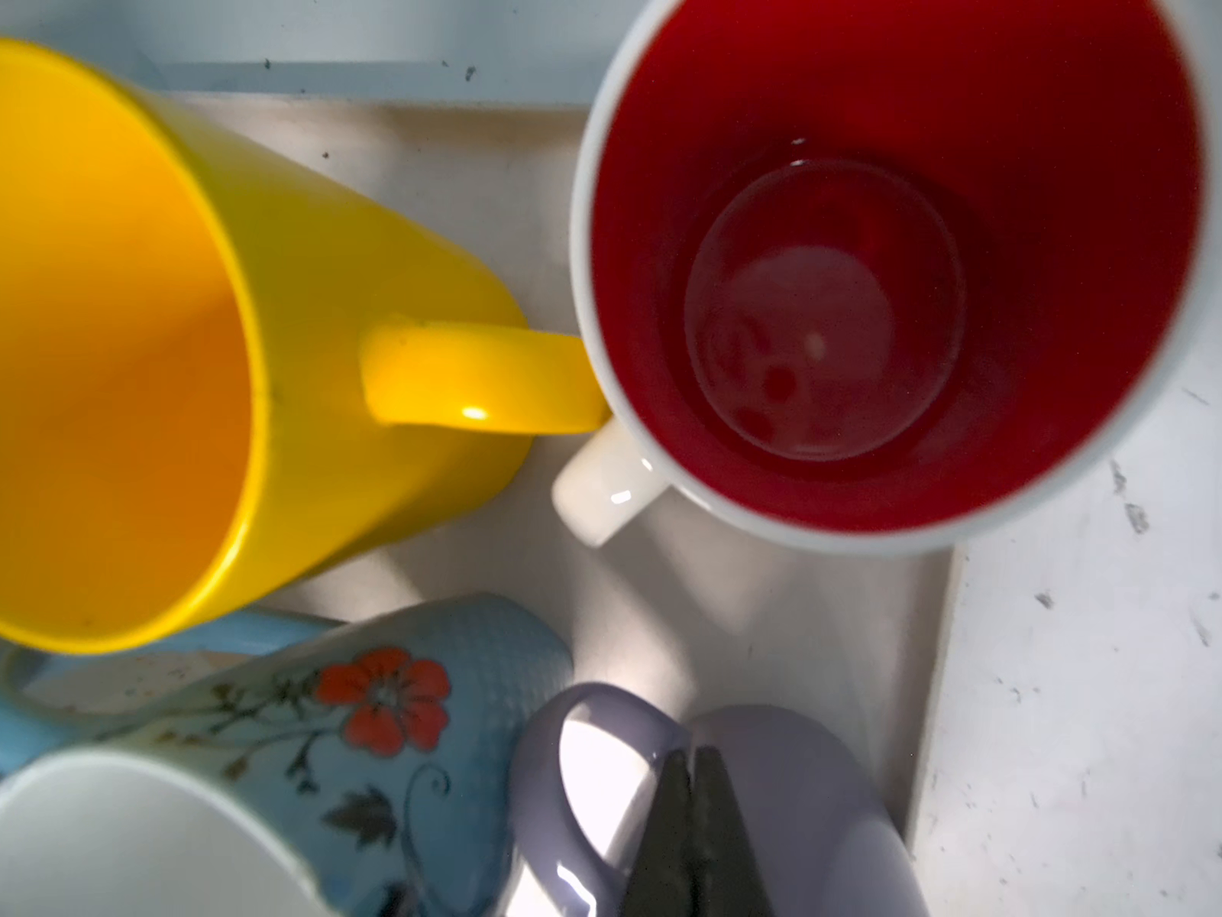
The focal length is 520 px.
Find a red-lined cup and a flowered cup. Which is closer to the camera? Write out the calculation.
Red-lined cup: at (835, 341), depth ~ 14.4 cm
Flowered cup: at (325, 762), depth ~ 8.2 cm
Compare the depths: 8.2 < 14.4
Closer: flowered cup
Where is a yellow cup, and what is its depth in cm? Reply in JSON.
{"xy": [172, 418], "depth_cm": 11.6}
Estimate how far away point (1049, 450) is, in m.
0.08
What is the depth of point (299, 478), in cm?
7.6
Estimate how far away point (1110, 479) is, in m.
0.15
